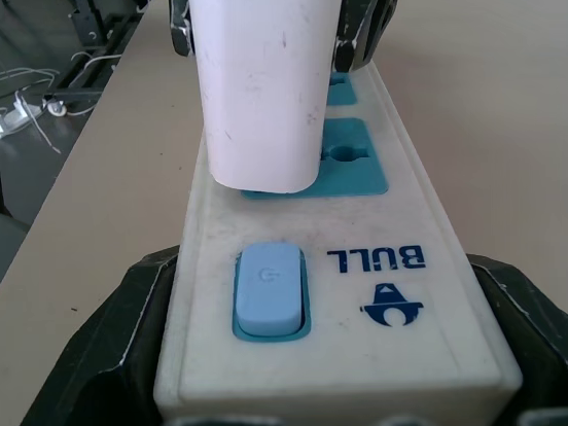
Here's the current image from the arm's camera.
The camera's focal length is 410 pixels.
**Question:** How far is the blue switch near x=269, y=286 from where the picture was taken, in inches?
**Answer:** Around 2.6 inches.

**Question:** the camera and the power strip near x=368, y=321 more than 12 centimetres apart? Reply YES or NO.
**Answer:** NO

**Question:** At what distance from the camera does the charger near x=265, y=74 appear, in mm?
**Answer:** Looks like 66 millimetres.

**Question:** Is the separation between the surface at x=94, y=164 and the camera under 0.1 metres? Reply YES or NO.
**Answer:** NO

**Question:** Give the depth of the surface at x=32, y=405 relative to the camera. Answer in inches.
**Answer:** 2.2 inches from the camera.

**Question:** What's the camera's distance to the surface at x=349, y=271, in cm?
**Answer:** The surface at x=349, y=271 sits about 7.5 centimetres away.

